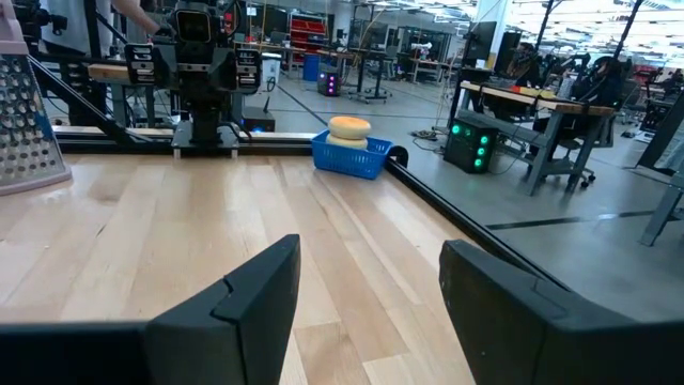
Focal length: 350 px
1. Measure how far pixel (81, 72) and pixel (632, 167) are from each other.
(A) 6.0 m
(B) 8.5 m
(A)
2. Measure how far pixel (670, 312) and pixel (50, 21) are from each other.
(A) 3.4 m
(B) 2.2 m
(A)
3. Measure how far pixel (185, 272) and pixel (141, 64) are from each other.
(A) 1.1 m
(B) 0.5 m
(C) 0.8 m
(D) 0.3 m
(D)
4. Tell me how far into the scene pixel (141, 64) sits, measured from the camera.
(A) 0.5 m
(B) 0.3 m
(A)
